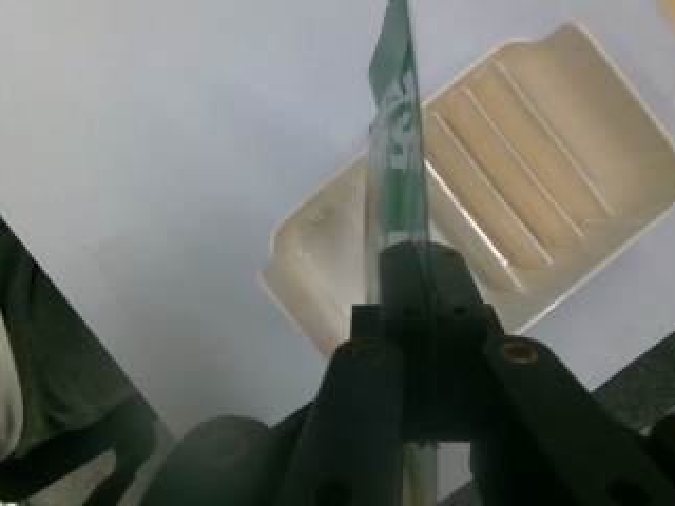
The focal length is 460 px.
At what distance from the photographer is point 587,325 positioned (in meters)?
0.346

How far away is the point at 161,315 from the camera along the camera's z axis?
371 mm

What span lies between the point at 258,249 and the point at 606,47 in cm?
30.8

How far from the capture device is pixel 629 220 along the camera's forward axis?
0.273 m

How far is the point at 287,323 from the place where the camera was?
0.363 metres

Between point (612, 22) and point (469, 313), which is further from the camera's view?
point (612, 22)

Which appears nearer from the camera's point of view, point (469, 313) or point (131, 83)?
point (469, 313)

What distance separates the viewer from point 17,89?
1.200 ft

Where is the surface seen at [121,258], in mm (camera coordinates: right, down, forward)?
(-167, 4, 370)

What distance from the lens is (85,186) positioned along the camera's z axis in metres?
0.367

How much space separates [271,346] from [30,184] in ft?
0.732

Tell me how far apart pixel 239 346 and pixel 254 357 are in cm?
1.4

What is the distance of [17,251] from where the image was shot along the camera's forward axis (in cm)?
51.0

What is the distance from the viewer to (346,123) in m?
0.348

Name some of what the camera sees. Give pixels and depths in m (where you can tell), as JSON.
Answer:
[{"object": "ribbed cream tray", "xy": [608, 159], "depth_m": 0.298}, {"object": "packet", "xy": [395, 127]}]

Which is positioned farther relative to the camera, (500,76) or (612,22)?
(612,22)

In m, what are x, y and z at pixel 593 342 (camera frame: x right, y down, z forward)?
(0.204, 0.071, 0.346)

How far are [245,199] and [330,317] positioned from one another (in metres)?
0.111
